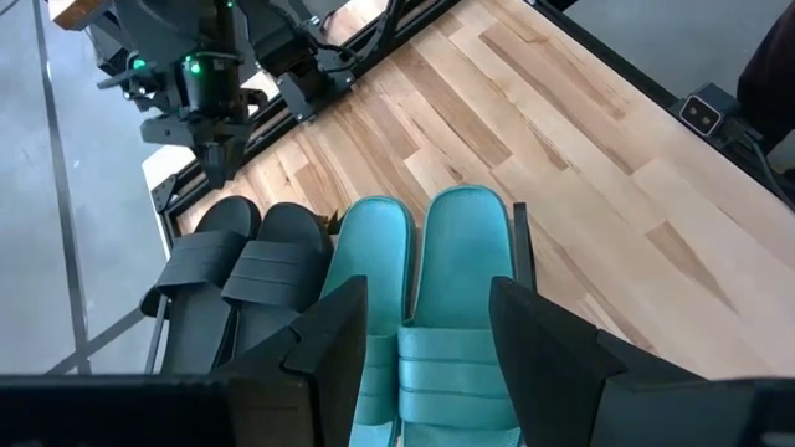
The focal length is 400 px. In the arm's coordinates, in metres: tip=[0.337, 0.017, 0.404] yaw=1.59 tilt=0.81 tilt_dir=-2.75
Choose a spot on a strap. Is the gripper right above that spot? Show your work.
Strap: at (277, 277)
Spot straight below the gripper: (538, 369)
Gap right in the image ≈ -0.229 m
Gap up in the image ≈ 0.084 m
Image right, in the arm's axes = (cos(yaw), sin(yaw)) = (cos(1.59), sin(1.59)) = (-0.019, 1.000)
Image up, in the arm's axes = (-sin(yaw), cos(yaw)) = (-1.000, -0.019)
Move = gap right * image right + gap up * image up = -0.229 * (-0.019, 1.000) + 0.084 * (-1.000, -0.019) = (-0.080, -0.231) m
Target = tip + move = (0.337, 0.017) + (-0.080, -0.231) = (0.257, -0.214) m
Length of the move = sqrt((-0.080)^2 + (-0.231)^2) = 0.244 m
Lined up (within 0.02 m)? 0.244 >= 0.02, so no
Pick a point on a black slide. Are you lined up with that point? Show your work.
Black slide: at (205, 252)
Spot straight below the gripper: (538, 369)
Gap right in the image ≈ -0.318 m
Gap up in the image ≈ 0.117 m
Image right, in the arm's axes = (cos(yaw), sin(yaw)) = (cos(1.59), sin(1.59)) = (-0.019, 1.000)
Image up, in the arm's axes = (-sin(yaw), cos(yaw)) = (-1.000, -0.019)
Move = gap right * image right + gap up * image up = -0.318 * (-0.019, 1.000) + 0.117 * (-1.000, -0.019) = (-0.111, -0.320) m
Target = tip + move = (0.337, 0.017) + (-0.111, -0.320) = (0.226, -0.303) m
Length of the move = sqrt((-0.111)^2 + (-0.320)^2) = 0.339 m
Lined up (within 0.02 m)? 0.339 >= 0.02, so no
